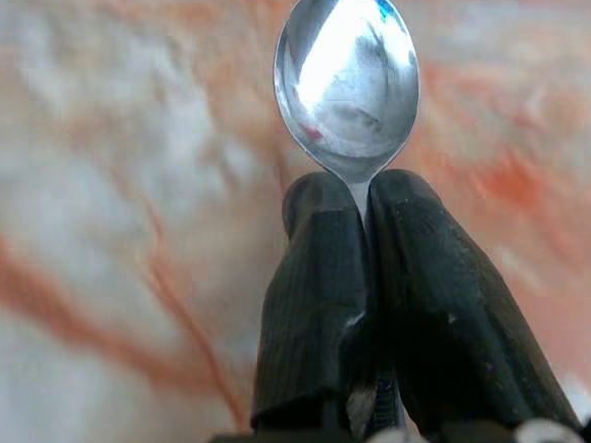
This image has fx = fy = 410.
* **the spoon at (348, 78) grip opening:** 4.1 cm
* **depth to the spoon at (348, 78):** 10.7 cm
